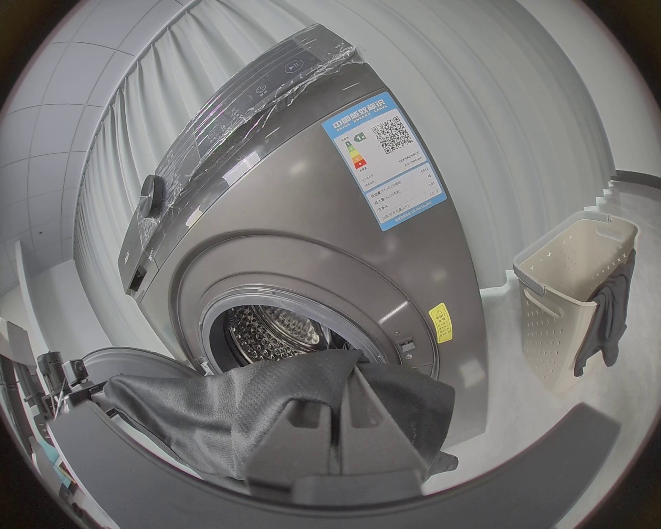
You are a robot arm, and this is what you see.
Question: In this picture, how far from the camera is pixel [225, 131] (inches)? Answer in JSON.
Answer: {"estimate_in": 5.2}

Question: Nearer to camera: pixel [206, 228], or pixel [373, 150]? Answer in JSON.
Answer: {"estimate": "pixel [373, 150]"}

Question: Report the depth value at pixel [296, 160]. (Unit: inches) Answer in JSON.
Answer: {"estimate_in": 5.6}

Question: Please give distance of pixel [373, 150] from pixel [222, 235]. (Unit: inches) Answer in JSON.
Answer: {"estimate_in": 6.8}

